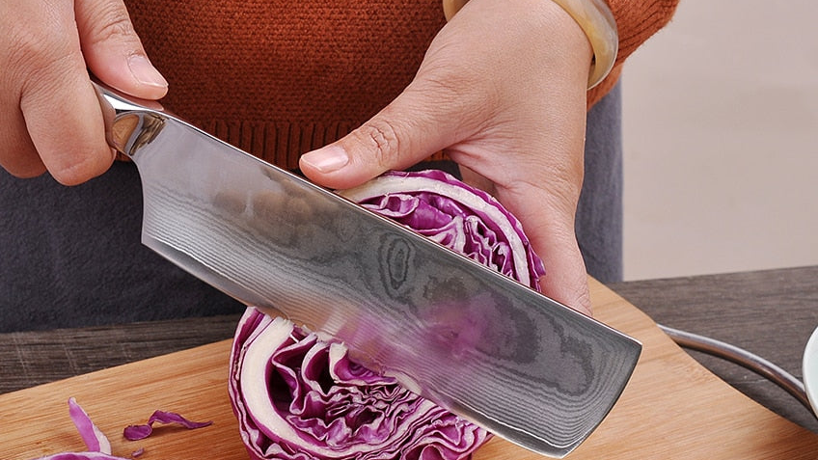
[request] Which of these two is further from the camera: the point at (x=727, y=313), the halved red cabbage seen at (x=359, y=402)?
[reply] The farther one is the point at (x=727, y=313).
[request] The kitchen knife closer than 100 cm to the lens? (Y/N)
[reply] Y
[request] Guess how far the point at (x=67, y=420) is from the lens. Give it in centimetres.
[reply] The depth is 69.7 cm.
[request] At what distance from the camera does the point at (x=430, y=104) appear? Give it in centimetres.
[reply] Approximately 68.0 cm.
